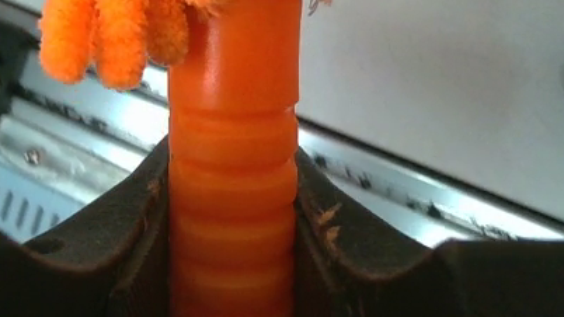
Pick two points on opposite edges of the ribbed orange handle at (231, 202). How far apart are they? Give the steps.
True size ≈ 2.2 cm
Endpoints: (170, 201), (292, 204)
Apparent size = √((292 - 170)² + (204 - 201)²) = 122 px
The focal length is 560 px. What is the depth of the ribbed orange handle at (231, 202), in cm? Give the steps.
Distance = focal length · true size / apparent size = 560 · 2.2 / 122 = 10.1 cm
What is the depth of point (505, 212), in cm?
26.6
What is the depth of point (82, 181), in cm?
32.0
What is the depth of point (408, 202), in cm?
27.8
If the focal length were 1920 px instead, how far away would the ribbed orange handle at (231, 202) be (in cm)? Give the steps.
Distance = focal length · true size / apparent size = 1920 · 2.2 / 122 = 34.6 cm
